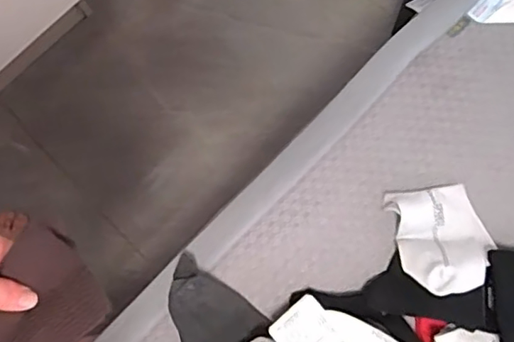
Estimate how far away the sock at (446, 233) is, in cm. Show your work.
Edge pixels: (395, 243), (495, 243)
Physical size ≈ 11.7 cm
Size in pixels = 495 - 395 = 100 px
Focal length ≈ 540 px
Distance = focal length · physical size / size in pixels = 540 · 11.7 / 100 = 63.2 cm
